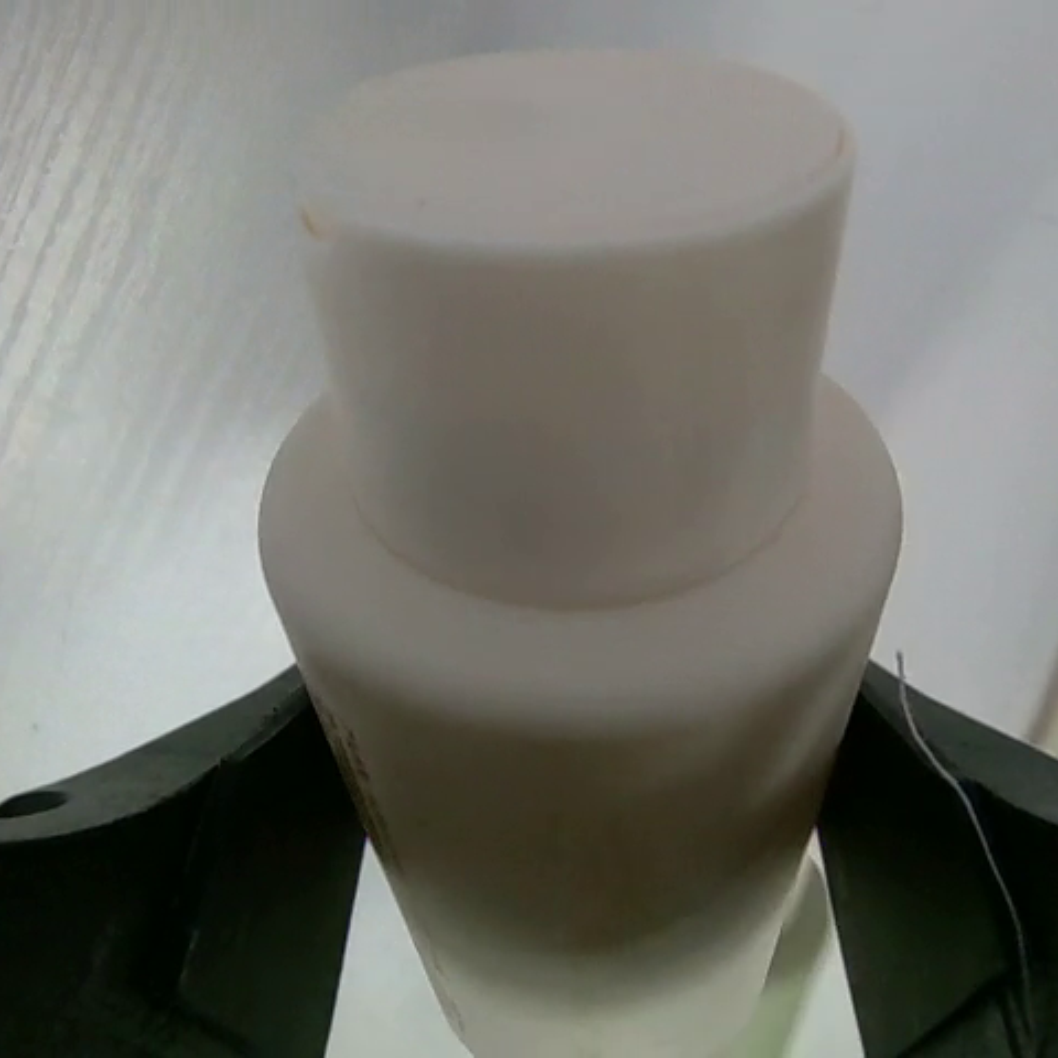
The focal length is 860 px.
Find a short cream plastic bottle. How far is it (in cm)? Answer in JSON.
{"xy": [578, 523], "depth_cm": 6.6}
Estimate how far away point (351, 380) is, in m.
0.066
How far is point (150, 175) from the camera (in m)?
0.152
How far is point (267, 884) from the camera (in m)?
0.093
